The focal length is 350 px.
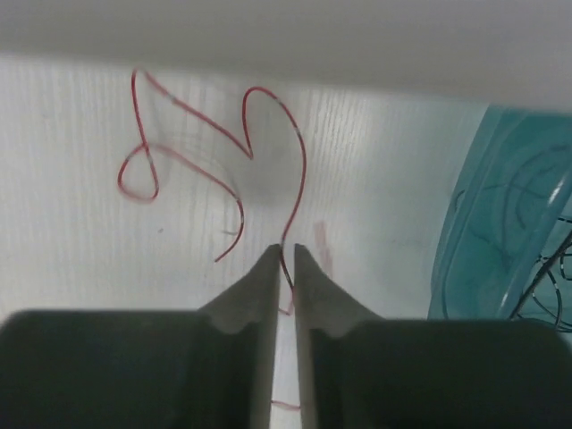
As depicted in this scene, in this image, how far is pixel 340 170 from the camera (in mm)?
184

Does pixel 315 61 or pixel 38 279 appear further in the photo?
pixel 38 279

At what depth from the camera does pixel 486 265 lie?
7.62 inches

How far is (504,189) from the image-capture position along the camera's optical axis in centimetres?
18.6

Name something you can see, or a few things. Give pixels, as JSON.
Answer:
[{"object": "red cable", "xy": [303, 171]}, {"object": "curly red wire strand", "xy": [205, 172]}]

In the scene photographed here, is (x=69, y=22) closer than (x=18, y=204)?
Yes

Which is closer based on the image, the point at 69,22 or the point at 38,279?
the point at 69,22

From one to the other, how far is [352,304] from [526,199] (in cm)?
15.0

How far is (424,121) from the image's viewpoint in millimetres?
180

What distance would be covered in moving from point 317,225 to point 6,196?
0.535 ft

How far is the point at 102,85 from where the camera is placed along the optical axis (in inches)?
6.35

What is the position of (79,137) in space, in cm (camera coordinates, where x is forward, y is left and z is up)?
(16.9, 10.2, 3.8)

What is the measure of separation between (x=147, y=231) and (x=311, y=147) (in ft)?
0.327

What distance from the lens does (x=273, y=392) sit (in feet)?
0.769

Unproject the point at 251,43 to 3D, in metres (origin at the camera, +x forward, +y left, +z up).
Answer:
(0.160, 0.016, 0.079)

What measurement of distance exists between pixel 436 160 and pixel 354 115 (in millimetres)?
53

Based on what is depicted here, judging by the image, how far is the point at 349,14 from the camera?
15.9cm

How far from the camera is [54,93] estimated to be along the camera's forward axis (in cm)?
16.1
